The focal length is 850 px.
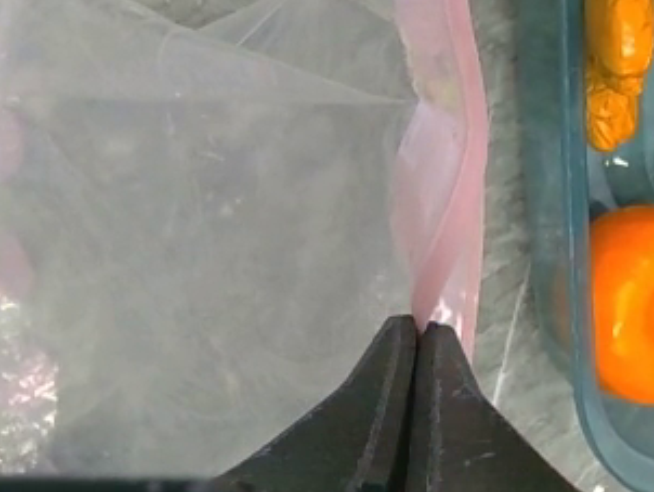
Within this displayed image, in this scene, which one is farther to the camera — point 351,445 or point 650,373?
point 650,373

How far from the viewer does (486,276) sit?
1.208ft

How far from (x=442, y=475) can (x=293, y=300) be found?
0.863 ft

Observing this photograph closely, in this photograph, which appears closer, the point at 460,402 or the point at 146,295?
the point at 460,402

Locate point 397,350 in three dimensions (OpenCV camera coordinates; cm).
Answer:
(1.1, 1.6, 12.7)

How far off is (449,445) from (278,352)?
0.260 metres

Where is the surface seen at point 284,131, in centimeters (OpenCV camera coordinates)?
(-1.5, -4.3, 32.6)

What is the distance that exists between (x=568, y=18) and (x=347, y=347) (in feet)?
0.535

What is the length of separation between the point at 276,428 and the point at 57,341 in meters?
0.093

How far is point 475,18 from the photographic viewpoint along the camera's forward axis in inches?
13.38

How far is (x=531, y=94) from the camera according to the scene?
0.341m

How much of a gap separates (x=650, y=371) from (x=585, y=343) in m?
0.060

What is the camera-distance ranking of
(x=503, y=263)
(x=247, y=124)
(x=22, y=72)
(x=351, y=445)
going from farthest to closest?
(x=503, y=263)
(x=247, y=124)
(x=22, y=72)
(x=351, y=445)

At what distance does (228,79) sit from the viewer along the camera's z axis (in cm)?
31.4

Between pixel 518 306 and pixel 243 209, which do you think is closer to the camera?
pixel 243 209

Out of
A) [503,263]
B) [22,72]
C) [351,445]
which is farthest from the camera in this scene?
[503,263]

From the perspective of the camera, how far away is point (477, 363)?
37.7cm

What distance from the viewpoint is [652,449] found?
422mm

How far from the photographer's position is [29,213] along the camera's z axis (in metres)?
0.303

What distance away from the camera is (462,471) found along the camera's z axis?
0.082m

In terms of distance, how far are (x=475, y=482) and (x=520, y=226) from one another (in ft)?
0.988

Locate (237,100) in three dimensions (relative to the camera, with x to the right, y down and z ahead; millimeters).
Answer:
(-32, -53, 317)

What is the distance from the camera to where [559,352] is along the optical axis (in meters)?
0.358
